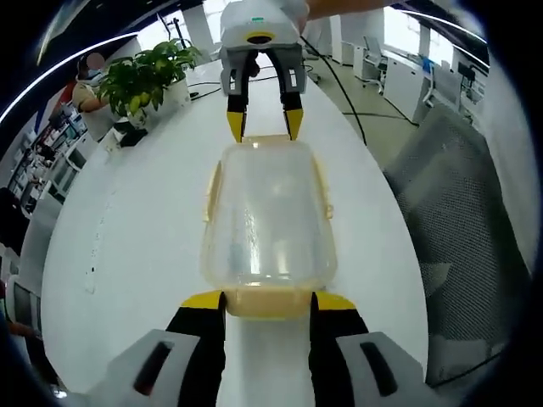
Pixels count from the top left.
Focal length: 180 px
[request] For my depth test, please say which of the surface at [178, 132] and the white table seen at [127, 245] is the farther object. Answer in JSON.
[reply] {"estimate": "surface at [178, 132]"}
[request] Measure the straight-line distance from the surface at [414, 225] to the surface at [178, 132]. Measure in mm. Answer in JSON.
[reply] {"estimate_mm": 583}
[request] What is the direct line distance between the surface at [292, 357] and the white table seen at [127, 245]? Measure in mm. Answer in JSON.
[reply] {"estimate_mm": 319}
